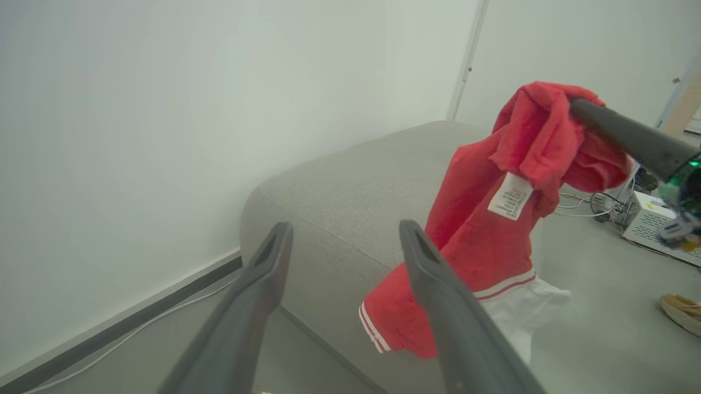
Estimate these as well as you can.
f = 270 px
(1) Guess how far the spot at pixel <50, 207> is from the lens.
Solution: I'd estimate 390 mm.
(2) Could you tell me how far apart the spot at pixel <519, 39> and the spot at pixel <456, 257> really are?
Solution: It comes to 1527 mm.
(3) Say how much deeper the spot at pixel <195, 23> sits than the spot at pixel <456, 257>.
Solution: Just about 212 mm.
